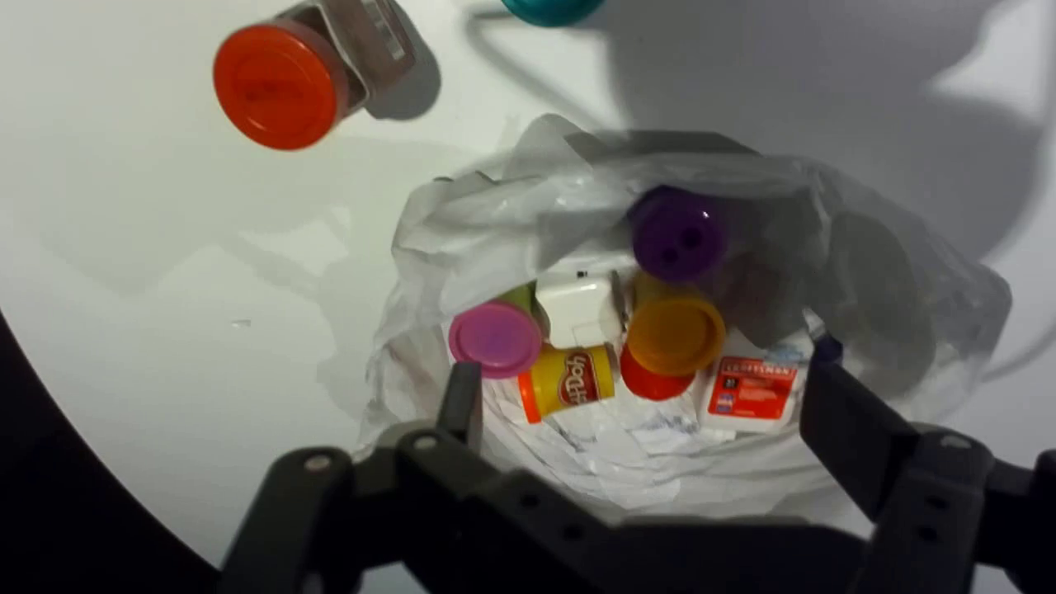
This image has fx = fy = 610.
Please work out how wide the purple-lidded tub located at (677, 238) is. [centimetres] 4.3cm.
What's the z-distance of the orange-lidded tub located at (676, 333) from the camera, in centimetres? 32.3cm.
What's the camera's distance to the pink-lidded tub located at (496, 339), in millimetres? 330mm.
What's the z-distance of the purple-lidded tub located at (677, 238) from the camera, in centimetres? 28.4cm.
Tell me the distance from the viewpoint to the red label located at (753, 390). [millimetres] 359mm.
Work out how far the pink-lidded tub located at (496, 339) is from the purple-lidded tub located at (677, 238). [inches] 4.4in.
